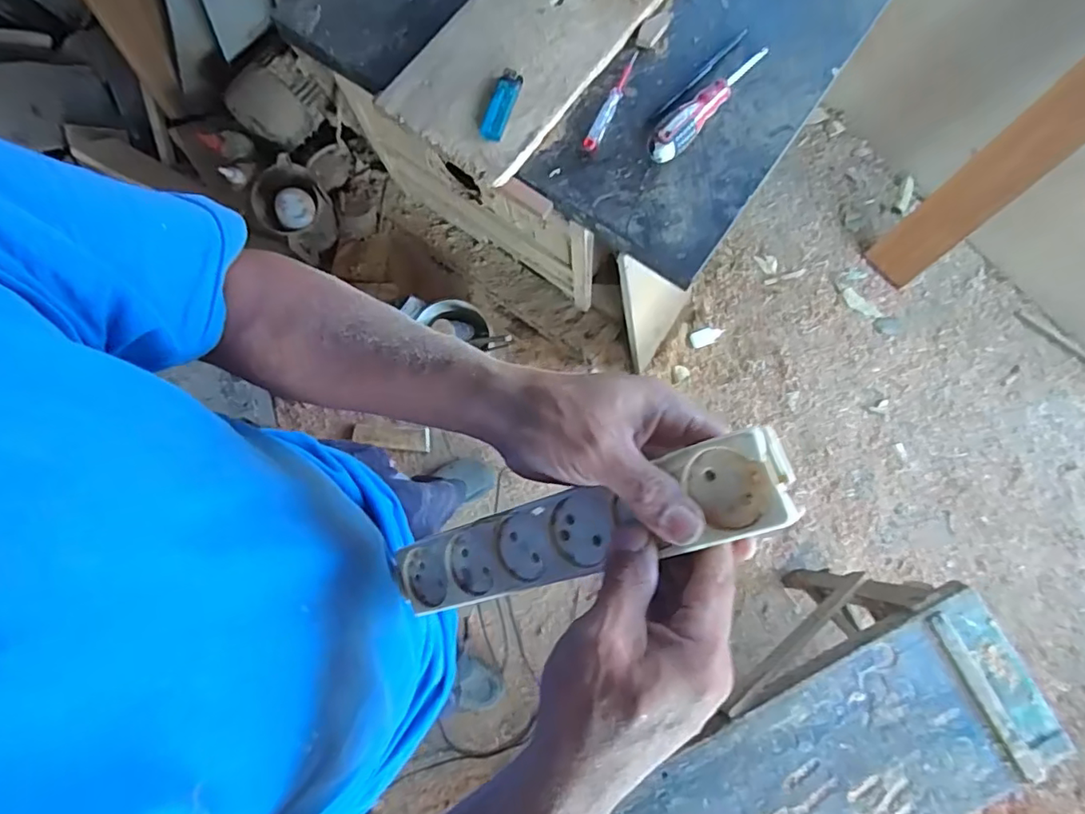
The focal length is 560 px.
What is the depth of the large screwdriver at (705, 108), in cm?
57.5
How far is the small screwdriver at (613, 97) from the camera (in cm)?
59.7
